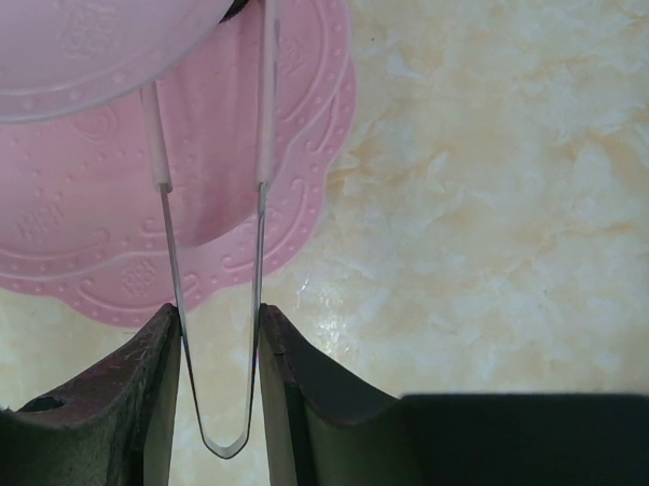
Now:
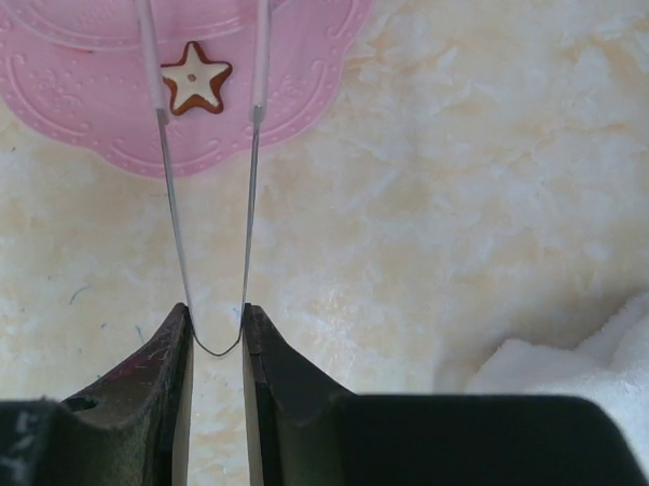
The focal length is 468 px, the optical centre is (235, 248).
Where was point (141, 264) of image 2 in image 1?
hidden
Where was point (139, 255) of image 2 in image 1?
hidden
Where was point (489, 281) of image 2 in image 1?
hidden
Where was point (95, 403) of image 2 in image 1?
on the gripper
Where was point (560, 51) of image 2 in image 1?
[557, 149]
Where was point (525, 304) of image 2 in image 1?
hidden
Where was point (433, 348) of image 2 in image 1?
hidden
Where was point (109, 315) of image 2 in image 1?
hidden
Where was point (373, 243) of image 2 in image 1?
[368, 368]
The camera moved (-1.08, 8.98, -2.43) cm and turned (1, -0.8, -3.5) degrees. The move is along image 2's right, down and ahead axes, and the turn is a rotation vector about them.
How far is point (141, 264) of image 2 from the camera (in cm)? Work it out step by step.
Same point in image 1: hidden, so can't triangulate
Estimated depth ≈ 31.7 cm
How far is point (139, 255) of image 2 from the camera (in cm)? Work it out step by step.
Same point in image 1: hidden, so can't triangulate
Estimated depth ≈ 31.7 cm
